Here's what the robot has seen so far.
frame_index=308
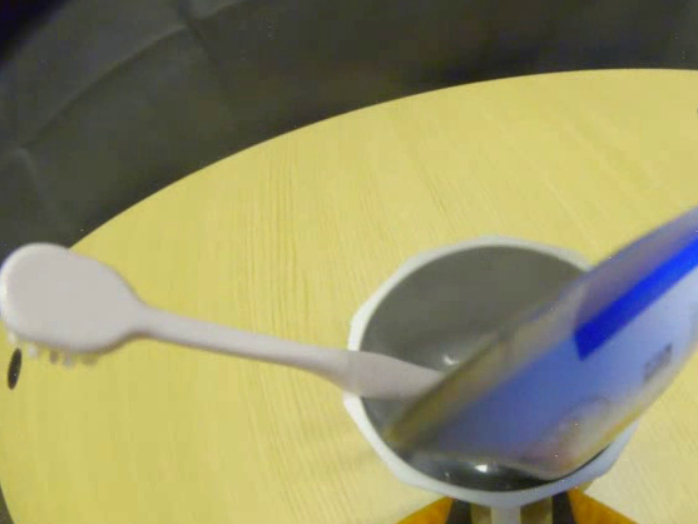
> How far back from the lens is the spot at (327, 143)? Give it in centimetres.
I'd estimate 37.2 cm.
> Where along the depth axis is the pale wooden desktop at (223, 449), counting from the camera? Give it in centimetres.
Roughly 21.6 cm from the viewpoint.
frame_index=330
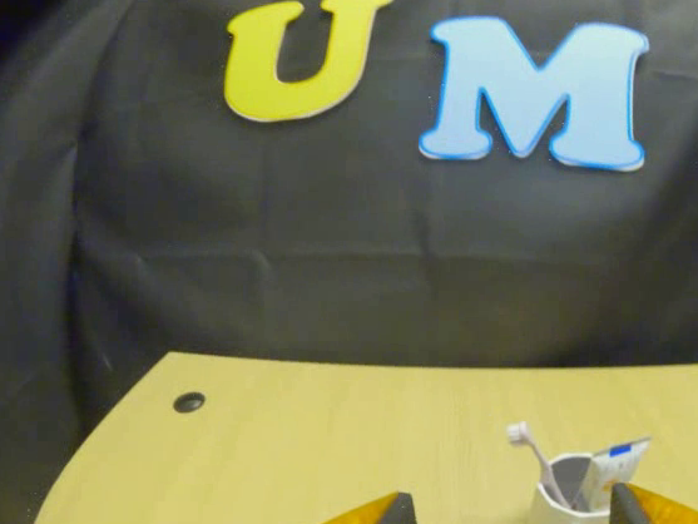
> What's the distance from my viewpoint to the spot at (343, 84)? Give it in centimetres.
About 62.8 cm.
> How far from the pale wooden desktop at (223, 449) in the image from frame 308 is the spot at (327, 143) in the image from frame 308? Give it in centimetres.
Straight line: 29.8 cm.
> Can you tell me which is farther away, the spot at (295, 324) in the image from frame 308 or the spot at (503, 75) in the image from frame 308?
That would be the spot at (503, 75) in the image from frame 308.
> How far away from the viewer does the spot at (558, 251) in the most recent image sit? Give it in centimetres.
Roughly 59.4 cm from the viewpoint.
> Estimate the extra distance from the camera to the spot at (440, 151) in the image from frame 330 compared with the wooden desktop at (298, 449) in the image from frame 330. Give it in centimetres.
Something like 14.9 cm.
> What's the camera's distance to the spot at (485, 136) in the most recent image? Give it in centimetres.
Close to 58.6 cm.
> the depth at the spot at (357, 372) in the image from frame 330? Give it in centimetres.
Roughly 64.1 cm.
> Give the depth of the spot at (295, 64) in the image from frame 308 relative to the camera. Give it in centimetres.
Looks like 41.4 cm.
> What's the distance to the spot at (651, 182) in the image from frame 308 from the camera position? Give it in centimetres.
It's roughly 23.9 cm from the lens.
